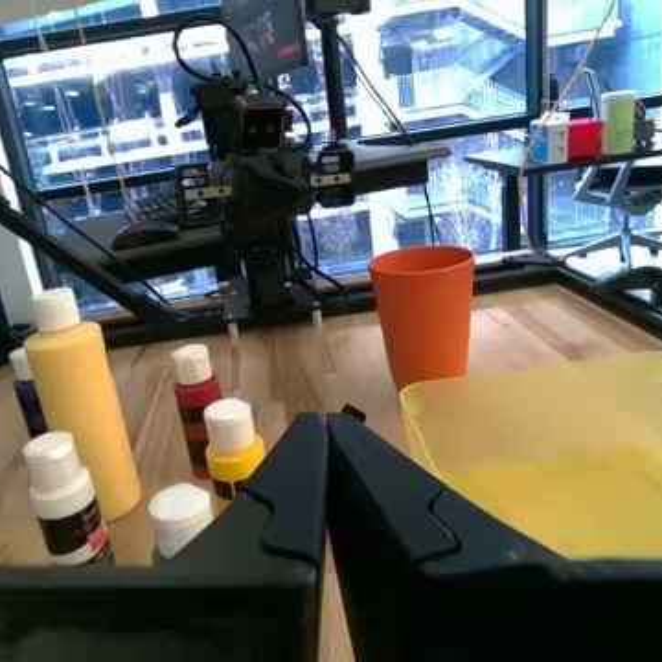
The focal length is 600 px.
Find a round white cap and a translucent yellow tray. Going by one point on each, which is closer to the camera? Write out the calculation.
Round white cap: pixel (228, 414), depth ≈ 32.9 cm
Translucent yellow tray: pixel (616, 451), depth ≈ 40.5 cm
Comparison: 32.9 < 40.5
Closer to the camera: round white cap
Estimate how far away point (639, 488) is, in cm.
37.0
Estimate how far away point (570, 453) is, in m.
0.409
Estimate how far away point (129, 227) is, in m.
1.130
